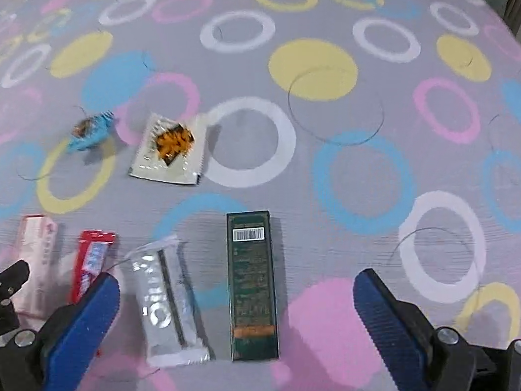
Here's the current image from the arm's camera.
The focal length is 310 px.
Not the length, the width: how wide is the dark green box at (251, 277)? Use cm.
3.4
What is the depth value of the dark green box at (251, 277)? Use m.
0.225
